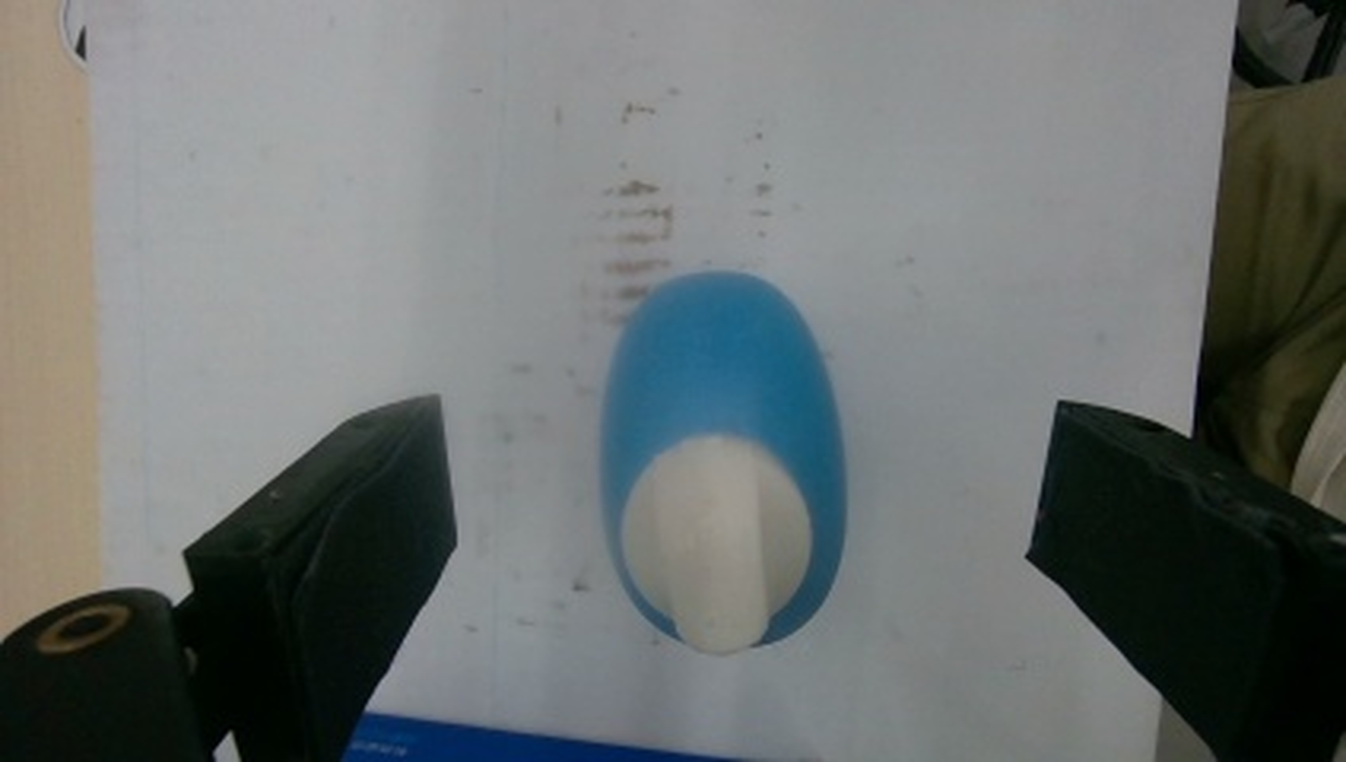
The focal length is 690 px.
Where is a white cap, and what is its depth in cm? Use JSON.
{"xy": [715, 531], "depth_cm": 11.0}
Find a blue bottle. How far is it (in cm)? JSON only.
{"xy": [722, 430], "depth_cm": 12.5}
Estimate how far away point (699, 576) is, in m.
0.109
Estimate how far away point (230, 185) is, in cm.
32.0
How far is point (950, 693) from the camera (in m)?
0.304
